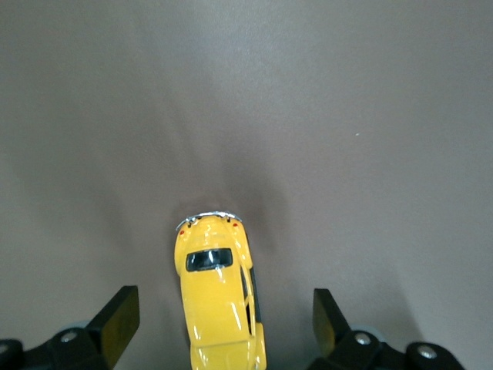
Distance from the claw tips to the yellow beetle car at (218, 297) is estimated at 0.3 inches.
